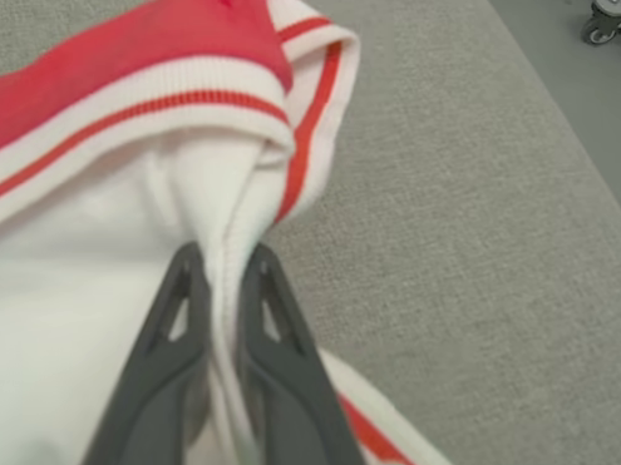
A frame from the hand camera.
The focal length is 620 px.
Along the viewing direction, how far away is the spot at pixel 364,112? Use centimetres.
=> 25.6 centimetres
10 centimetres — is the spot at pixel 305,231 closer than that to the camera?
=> no
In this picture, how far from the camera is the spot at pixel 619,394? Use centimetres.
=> 22.2 centimetres
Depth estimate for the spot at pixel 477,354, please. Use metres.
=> 0.217 metres
